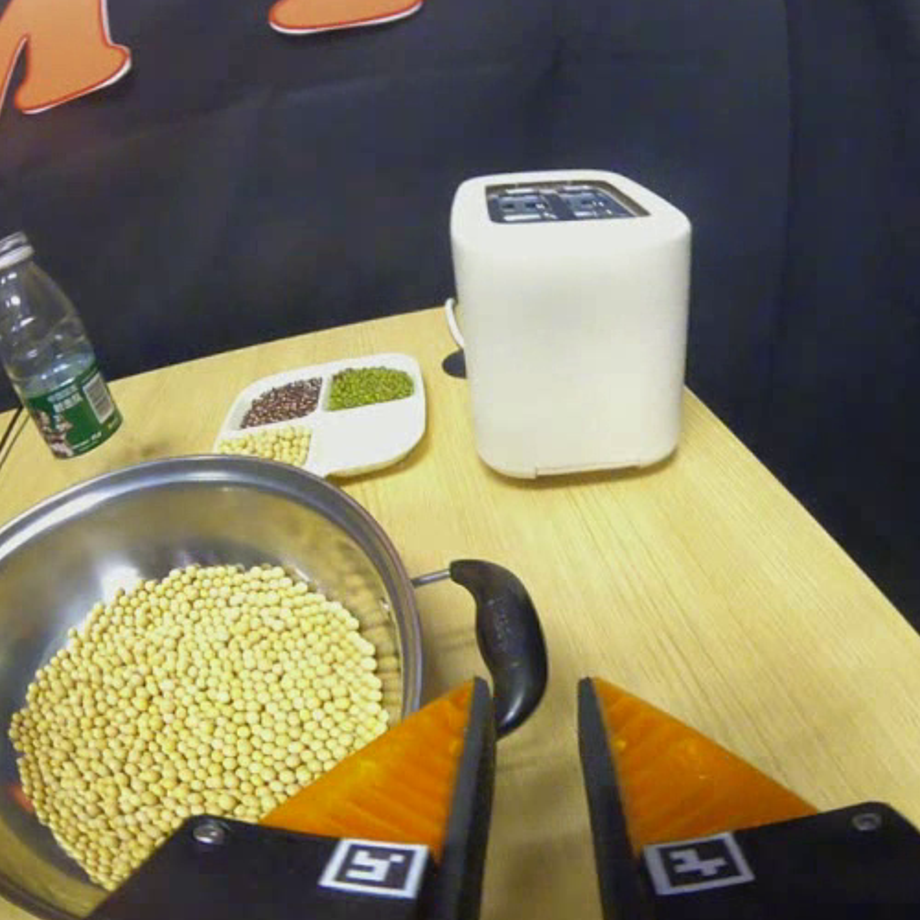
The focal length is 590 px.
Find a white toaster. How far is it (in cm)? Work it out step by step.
Location: (569, 322)
Edge pixels: (453, 325), (689, 325)
Span in pixels = 689 − 453 = 236 px
Physical span ≈ 10.8 cm
Depth = focal length × physical span ÷ span in pixels = 590 × 10.8 ÷ 236 = 27.0 cm
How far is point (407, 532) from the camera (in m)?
0.29
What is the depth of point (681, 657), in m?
0.21
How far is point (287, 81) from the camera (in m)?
0.45
